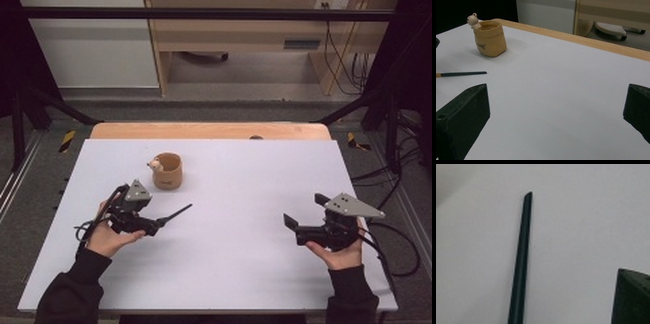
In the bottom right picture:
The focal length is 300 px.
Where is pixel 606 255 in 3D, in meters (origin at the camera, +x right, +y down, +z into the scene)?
(0.037, 0.007, 0.187)

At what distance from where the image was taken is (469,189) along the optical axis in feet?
0.670

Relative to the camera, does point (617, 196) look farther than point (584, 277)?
Yes

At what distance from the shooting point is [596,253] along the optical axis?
18.8cm

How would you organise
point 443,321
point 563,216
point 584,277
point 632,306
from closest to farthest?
point 632,306
point 443,321
point 584,277
point 563,216

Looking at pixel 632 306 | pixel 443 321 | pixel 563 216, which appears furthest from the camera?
pixel 563 216

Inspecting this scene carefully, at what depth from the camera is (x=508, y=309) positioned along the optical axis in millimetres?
165

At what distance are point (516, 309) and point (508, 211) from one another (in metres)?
0.068

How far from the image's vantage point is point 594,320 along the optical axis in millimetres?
167

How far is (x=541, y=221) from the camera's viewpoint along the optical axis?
19.6cm

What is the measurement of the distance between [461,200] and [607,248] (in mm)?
99

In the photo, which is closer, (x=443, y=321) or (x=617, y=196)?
(x=443, y=321)

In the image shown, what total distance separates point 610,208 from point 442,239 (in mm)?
109

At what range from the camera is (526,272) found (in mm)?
175

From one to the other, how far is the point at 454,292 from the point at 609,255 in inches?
3.70

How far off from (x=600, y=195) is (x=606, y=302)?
0.244 feet

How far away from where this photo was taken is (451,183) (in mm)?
206

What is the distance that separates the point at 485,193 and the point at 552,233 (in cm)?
5.4

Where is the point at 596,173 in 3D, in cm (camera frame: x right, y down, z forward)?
(3.5, -4.8, 21.9)

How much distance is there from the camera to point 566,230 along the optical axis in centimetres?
19.4

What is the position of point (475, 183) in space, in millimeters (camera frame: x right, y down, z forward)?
(-47, -42, 207)

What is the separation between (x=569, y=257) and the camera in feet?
0.606

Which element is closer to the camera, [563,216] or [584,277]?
[584,277]
